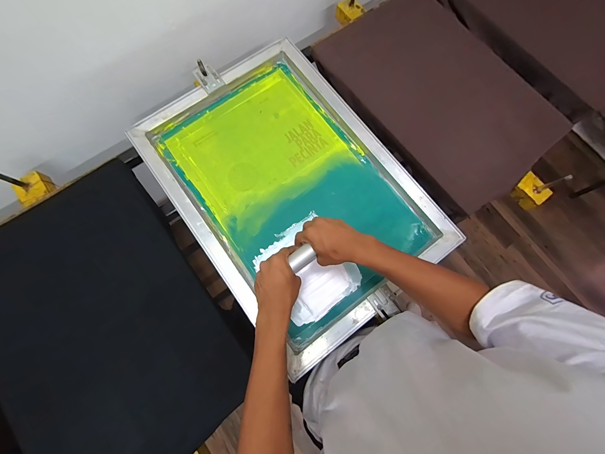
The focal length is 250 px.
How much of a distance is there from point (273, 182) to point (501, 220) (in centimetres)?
153.9

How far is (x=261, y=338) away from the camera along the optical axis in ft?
1.183

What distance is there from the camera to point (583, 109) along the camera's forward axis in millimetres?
719

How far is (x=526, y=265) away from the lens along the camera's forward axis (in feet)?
4.864

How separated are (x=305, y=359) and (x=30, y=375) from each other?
53.8 centimetres

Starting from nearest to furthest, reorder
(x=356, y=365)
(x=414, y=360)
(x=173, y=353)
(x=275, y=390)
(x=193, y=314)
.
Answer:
(x=414, y=360) < (x=275, y=390) < (x=356, y=365) < (x=173, y=353) < (x=193, y=314)

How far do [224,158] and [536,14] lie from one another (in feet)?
4.373

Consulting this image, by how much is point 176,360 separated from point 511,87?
1097 mm

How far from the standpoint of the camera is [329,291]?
0.548 meters

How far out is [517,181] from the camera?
0.660 m

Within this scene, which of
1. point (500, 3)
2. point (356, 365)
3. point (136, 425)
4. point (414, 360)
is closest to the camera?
point (414, 360)

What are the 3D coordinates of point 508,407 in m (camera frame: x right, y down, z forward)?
(0.158, 0.138, 0.194)

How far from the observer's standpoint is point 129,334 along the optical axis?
47.9cm

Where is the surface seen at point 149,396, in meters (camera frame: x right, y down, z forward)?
(-0.279, 0.308, 0.463)

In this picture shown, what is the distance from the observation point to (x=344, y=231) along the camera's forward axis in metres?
0.418

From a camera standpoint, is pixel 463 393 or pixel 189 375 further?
pixel 189 375

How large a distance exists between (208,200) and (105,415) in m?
0.442

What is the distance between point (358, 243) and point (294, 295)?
12.9 centimetres

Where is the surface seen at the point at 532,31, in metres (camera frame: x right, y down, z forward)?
(0.933, -0.791, 1.030)

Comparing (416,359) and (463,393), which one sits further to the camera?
(416,359)

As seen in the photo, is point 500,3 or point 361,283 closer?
point 361,283

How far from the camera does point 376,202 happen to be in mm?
590

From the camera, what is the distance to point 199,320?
61.1 centimetres
